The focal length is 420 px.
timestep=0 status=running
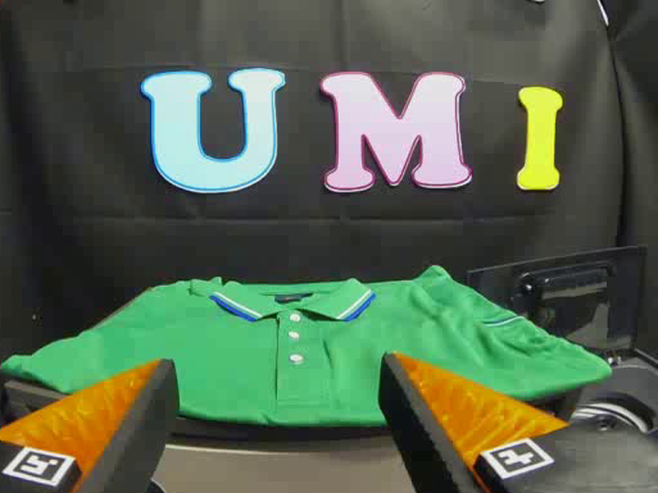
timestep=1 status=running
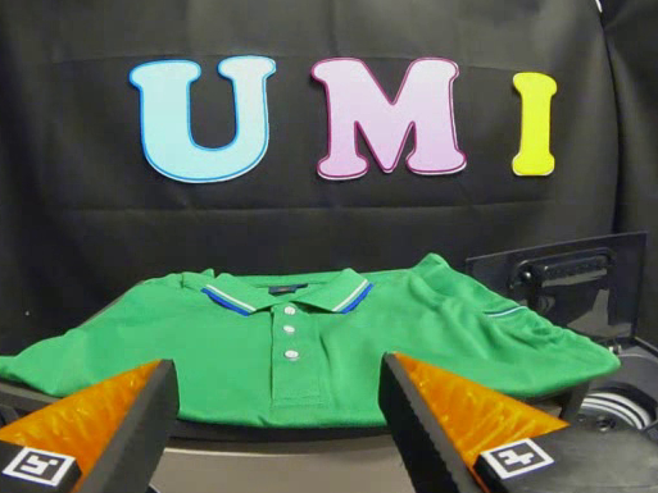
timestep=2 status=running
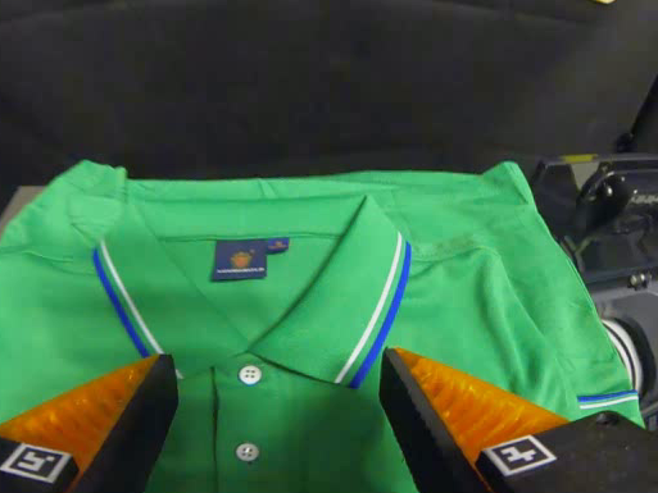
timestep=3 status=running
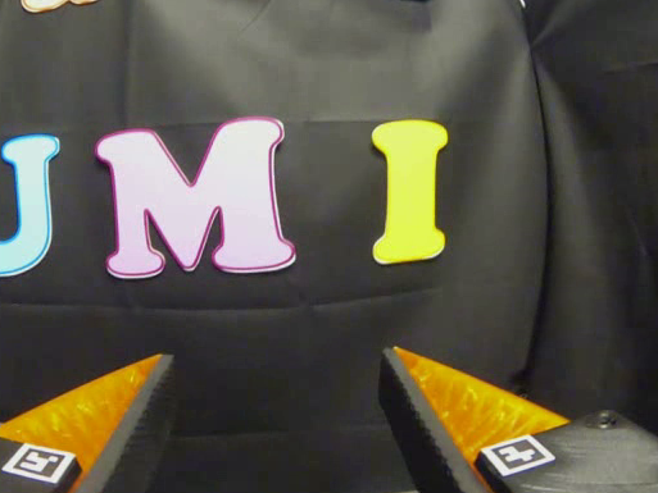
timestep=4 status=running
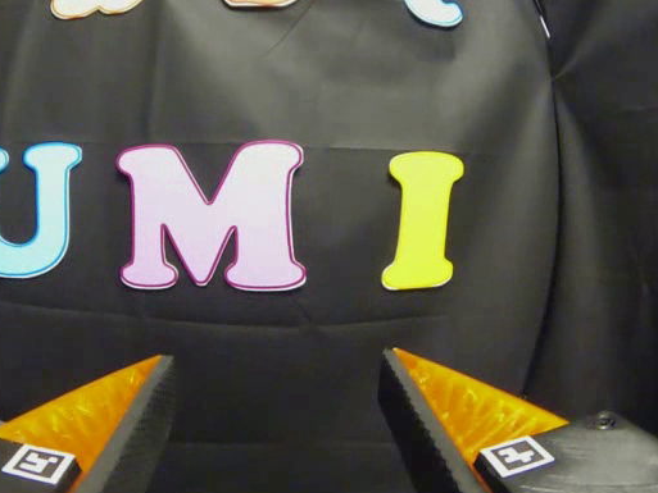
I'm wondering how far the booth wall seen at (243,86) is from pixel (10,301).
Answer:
0.718 meters
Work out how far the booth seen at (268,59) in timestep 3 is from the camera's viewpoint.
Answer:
0.742 meters
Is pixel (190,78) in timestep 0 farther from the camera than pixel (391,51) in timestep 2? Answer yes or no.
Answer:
yes
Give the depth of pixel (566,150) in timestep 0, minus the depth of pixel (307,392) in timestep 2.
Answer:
0.860 meters
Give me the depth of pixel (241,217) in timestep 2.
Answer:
0.252 meters
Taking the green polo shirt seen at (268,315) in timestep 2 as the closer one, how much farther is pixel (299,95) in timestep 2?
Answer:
0.450 meters
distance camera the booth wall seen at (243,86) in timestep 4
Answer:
0.758 meters
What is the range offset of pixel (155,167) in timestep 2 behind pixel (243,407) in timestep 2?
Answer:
0.547 meters
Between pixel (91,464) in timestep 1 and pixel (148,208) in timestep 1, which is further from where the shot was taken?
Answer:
pixel (148,208) in timestep 1
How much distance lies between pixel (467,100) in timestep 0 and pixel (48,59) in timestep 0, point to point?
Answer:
1.069 meters
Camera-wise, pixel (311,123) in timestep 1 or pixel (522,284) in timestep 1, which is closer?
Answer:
pixel (522,284) in timestep 1
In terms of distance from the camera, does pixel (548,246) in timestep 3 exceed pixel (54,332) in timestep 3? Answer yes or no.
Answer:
yes
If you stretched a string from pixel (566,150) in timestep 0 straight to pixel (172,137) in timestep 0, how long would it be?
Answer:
1.052 meters
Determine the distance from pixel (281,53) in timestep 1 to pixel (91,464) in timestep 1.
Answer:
0.962 meters
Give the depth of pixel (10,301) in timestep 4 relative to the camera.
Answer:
0.694 meters
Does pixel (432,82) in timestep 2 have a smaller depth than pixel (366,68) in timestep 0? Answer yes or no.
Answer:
yes
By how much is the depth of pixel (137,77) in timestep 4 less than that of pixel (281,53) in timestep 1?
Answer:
0.139 meters
